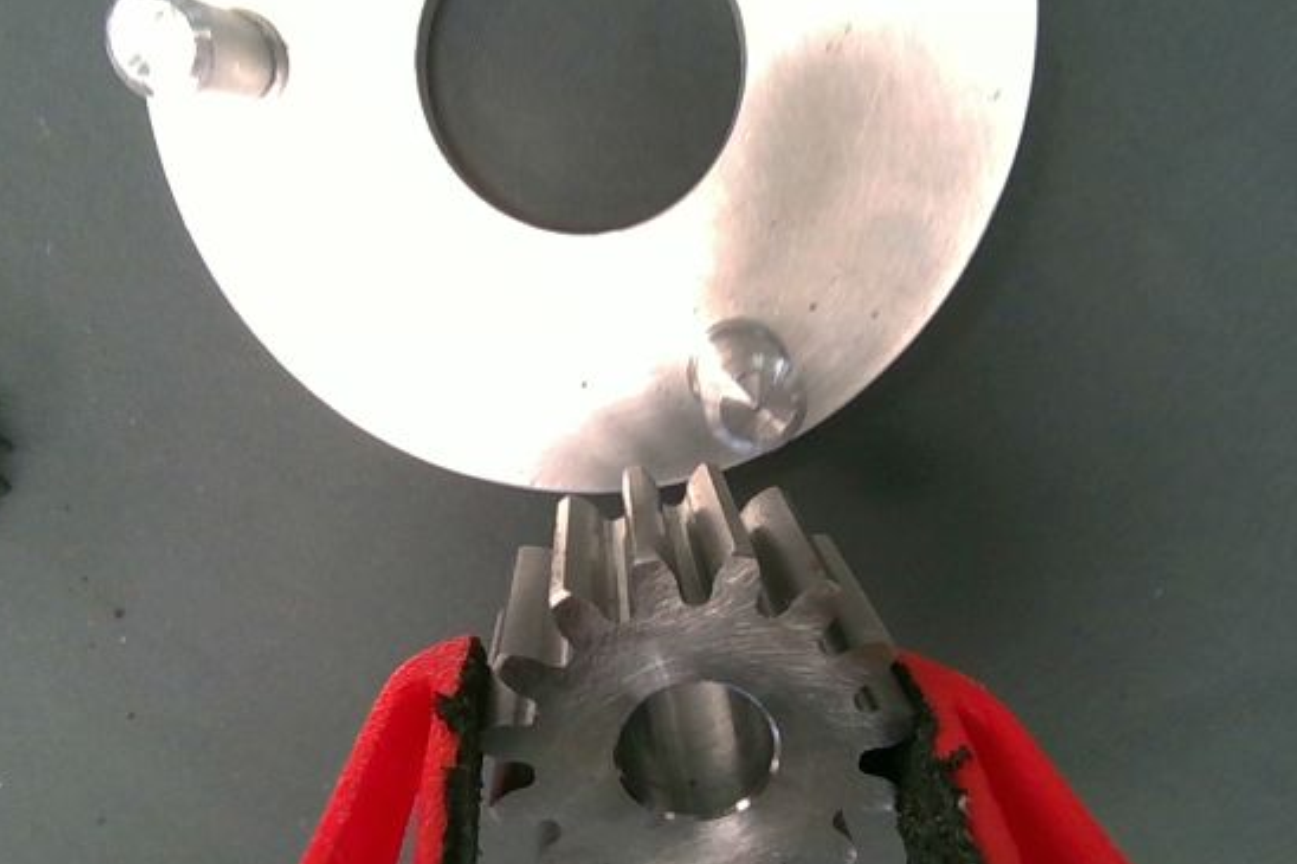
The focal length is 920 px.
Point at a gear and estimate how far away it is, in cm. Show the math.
Position in the image: (725, 671)
Edges: (501, 677), (909, 715)
Size in pixels = sqrt((909 - 501)**2 + (715 - 677)**2) = 410 px
Physical size ~ 3.8 cm
Depth = focal length * physical size / size in pixels = 920 * 3.8 / 410 = 8.5 cm
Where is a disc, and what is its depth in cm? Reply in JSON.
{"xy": [510, 351], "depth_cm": 15.0}
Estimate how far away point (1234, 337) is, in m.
0.154
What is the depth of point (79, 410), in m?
0.163
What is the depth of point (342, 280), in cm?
14.8
